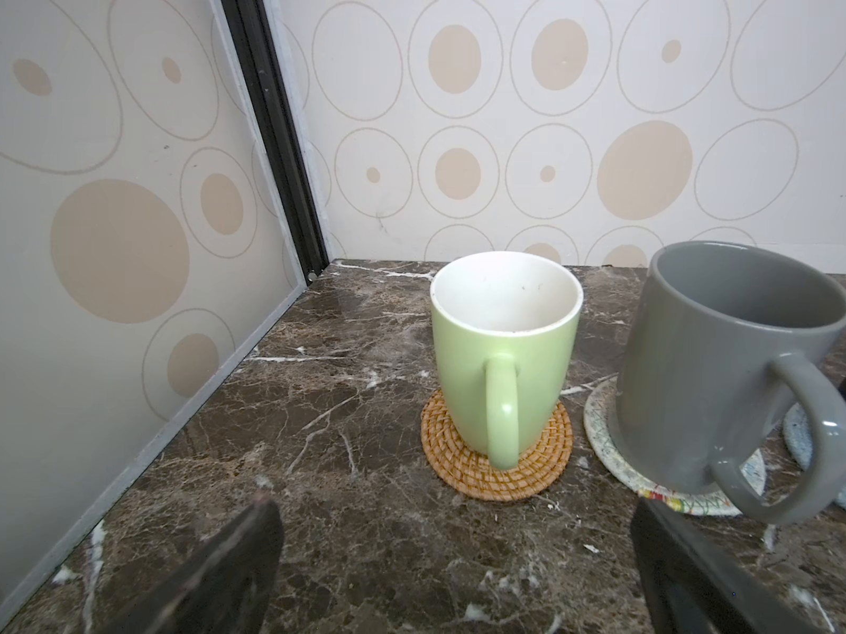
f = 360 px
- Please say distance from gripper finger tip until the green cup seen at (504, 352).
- 84 mm
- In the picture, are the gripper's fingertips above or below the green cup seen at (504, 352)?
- below
